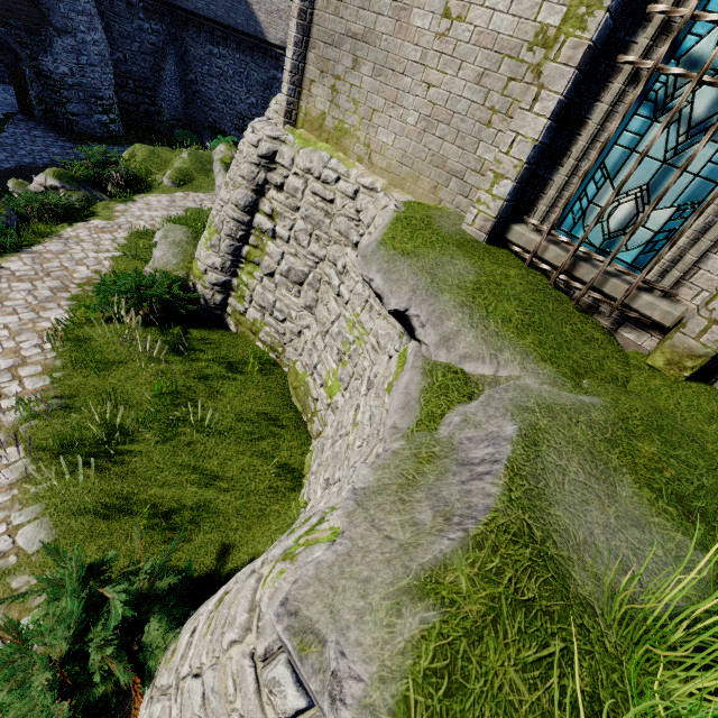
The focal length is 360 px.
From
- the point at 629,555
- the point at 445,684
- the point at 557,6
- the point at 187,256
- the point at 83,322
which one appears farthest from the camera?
the point at 187,256

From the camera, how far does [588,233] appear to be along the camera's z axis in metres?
4.50

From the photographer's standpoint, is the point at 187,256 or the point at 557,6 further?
the point at 187,256

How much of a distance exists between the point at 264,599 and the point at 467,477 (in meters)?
1.45

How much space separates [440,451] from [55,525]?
17.7 ft

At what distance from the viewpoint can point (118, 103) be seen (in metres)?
27.2

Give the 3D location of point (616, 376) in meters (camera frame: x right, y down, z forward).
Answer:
(3.02, 0.20, 4.21)

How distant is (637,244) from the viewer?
4.52 metres

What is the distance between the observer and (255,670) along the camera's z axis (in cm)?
206

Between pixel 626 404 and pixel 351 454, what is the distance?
9.61 ft

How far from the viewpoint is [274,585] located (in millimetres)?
2164

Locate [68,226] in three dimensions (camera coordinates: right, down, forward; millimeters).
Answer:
(-9378, -4299, 11609)

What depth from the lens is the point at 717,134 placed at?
3799 millimetres

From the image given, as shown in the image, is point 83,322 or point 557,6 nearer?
point 557,6

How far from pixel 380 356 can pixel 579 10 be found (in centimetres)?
448

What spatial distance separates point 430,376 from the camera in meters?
3.46

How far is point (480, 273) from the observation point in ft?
14.5

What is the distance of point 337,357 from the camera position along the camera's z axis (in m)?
6.61

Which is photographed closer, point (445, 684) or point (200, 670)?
point (445, 684)

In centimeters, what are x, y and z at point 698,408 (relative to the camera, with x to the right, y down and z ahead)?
(372, 55, 393)

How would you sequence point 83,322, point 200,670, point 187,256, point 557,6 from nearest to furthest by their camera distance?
point 200,670, point 557,6, point 83,322, point 187,256

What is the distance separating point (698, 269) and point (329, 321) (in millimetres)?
5375

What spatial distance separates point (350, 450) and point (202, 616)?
2280 millimetres
